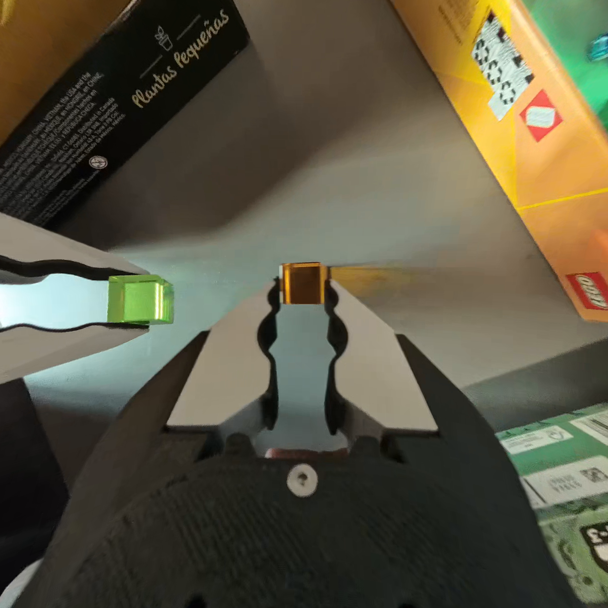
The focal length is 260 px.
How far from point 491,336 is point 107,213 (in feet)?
0.95

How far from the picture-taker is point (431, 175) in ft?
0.51

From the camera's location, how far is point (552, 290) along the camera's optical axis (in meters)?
0.14

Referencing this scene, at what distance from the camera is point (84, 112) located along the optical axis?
15.7 cm

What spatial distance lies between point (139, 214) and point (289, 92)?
142mm

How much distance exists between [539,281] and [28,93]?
1.006 ft

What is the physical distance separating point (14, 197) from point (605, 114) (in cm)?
31.6

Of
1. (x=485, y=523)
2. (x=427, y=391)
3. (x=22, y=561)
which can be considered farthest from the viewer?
(x=22, y=561)

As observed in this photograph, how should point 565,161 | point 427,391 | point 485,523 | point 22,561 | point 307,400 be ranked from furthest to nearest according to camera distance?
point 22,561 → point 307,400 → point 565,161 → point 427,391 → point 485,523

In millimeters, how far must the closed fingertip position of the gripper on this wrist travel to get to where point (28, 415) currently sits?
287

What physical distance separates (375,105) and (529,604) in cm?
20.9

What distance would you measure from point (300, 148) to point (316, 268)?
0.09 m

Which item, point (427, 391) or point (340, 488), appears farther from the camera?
point (427, 391)

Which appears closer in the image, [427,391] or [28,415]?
[427,391]

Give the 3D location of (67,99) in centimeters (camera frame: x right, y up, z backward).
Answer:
(-13.7, 11.9, -14.8)

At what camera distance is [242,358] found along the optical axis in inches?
3.24

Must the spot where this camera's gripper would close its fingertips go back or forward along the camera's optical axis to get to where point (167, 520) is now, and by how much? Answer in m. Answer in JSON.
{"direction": "back", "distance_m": 0.108}

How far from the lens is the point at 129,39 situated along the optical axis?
14.0 centimetres

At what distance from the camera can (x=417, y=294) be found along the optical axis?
0.16 meters

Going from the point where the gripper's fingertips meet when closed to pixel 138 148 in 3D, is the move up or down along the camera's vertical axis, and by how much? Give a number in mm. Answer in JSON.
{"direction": "up", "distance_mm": 105}

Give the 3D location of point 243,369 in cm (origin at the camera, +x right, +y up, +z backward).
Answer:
(-1.8, -2.0, -7.8)

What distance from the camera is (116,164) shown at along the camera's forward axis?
0.642 feet

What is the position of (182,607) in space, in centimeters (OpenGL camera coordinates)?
(-1.7, -4.3, -3.6)

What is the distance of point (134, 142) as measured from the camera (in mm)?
190

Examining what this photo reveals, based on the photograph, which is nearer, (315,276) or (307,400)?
(315,276)

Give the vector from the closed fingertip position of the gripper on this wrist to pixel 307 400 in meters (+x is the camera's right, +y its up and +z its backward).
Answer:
(0.003, -0.081, -0.024)

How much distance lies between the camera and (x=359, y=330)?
95 millimetres
